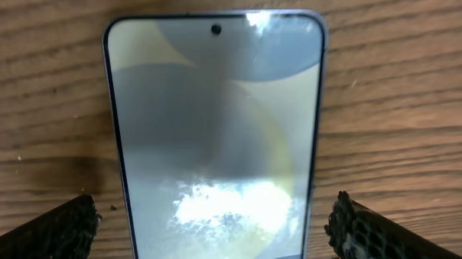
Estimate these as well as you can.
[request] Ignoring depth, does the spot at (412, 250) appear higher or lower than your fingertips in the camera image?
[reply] lower
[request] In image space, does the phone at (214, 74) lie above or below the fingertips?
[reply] above
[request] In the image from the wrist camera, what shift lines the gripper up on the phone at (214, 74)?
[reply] 0.000 m to the left / 0.049 m up
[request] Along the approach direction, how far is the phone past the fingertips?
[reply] 0.013 m
